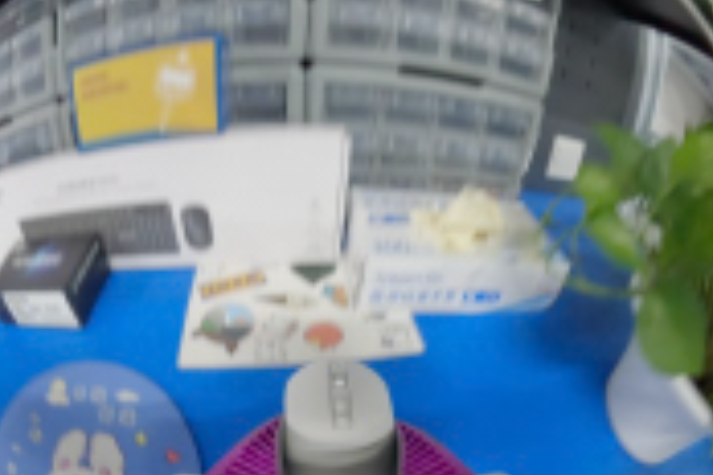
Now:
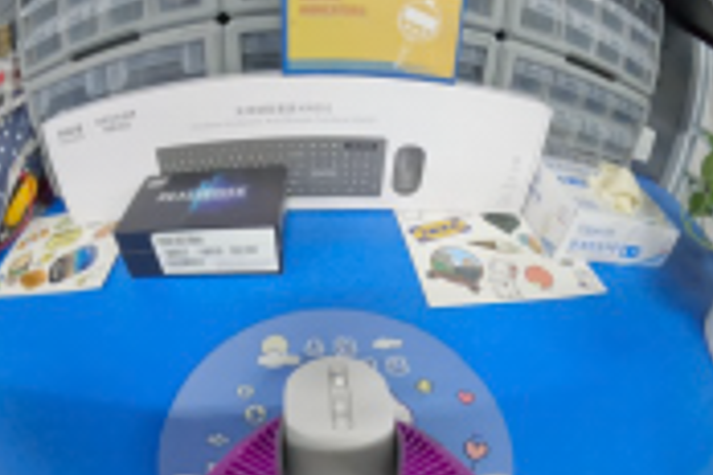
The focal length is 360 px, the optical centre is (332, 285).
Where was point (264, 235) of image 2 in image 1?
[59, 297]
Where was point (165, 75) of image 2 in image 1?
[28, 152]
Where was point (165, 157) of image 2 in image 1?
[24, 225]
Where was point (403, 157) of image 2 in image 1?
[189, 216]
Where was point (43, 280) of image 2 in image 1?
out of view
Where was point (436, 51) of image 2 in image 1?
[196, 106]
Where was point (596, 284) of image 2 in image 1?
[412, 341]
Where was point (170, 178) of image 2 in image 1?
[28, 243]
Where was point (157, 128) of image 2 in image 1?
[15, 203]
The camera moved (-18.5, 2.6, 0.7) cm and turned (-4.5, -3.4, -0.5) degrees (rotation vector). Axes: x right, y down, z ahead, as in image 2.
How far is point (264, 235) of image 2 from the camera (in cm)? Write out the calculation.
In image 1: (59, 297)
Lens distortion: too large to triangulate
Estimated depth ~ 26.3 cm
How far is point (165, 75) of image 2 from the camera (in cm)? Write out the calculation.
In image 1: (28, 152)
Lens distortion: too large to triangulate
Estimated depth ~ 29.6 cm
